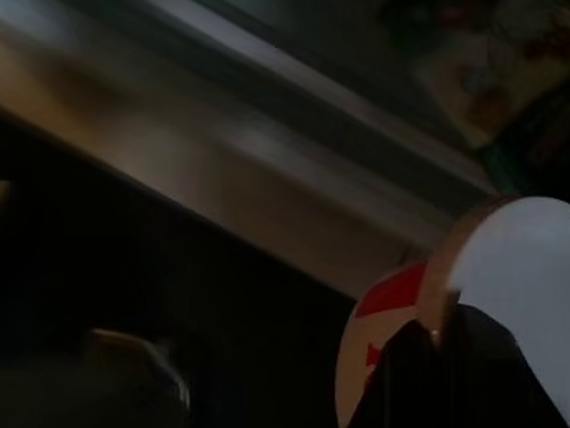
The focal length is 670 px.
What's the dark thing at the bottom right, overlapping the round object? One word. Gripper
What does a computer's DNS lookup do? It turns a domain name into an IP address.
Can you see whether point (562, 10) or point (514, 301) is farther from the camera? Between point (514, 301) and point (562, 10), the one that lies farther from the camera is point (562, 10).
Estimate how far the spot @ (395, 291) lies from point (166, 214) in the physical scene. The 3D distance between point (166, 214) and the spot @ (395, 291) comes to 70.9 cm.
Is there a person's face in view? No, there's no face in view.
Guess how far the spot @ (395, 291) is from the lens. The spot @ (395, 291) appears at a camera distance of 13.7 cm.
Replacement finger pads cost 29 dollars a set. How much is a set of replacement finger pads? A set costs 29 dollars.
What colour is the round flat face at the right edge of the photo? It's white, looking a bit grey in the dim light.
